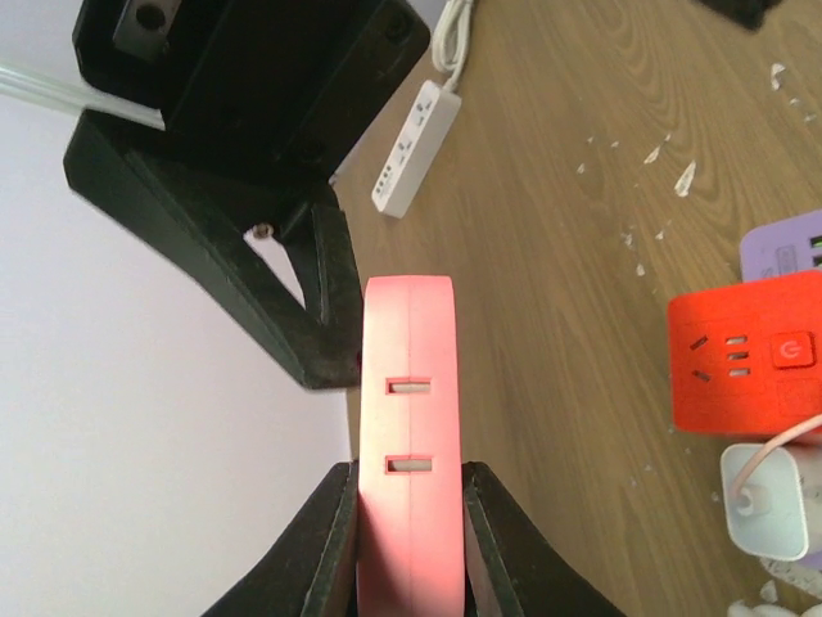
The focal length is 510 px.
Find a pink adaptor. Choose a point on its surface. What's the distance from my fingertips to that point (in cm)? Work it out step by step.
Where the fingertips would meet: at (413, 494), depth ≈ 9.5 cm
Pink adaptor: at (427, 442), depth ≈ 8.1 cm
Ahead = object depth − fingertip depth = 8.1 − 9.5 = -1.4 cm
Right of the fingertips ≈ 0.2 cm
Down from the fingertips ≈ -1.4 cm
Straight-line distance = √(ahead² + right² + down²) = √((-1.4)² + 0.2² + (-1.4)²) = 2.0 cm
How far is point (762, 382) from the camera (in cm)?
18.7
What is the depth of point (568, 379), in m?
0.378
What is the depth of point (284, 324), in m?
0.095
